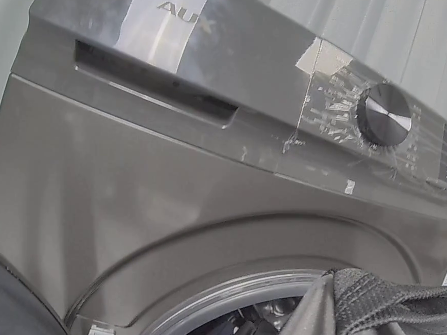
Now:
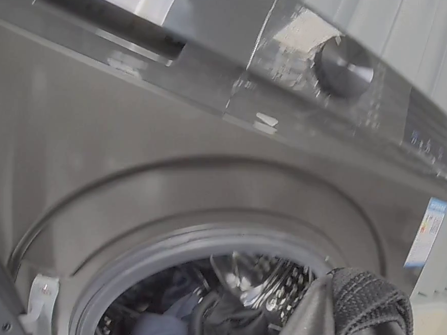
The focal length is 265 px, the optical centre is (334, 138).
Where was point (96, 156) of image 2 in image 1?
[150, 218]
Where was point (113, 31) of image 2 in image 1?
[159, 94]
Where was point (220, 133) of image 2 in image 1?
[272, 190]
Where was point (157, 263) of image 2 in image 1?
[212, 313]
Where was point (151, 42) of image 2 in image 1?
[193, 102]
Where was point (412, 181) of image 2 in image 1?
[446, 215]
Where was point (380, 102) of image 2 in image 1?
[417, 144]
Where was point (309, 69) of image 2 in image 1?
[353, 121]
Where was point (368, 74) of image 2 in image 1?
[408, 122]
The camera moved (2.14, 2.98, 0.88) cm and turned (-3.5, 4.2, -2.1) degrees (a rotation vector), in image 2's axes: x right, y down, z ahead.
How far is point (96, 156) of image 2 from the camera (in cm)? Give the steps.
Match in image 1: (150, 218)
Lens distortion: too large to triangulate
Estimated depth: about 14.3 cm
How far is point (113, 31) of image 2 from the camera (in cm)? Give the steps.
Match in image 1: (159, 94)
Lens distortion: too large to triangulate
Estimated depth: about 13.7 cm
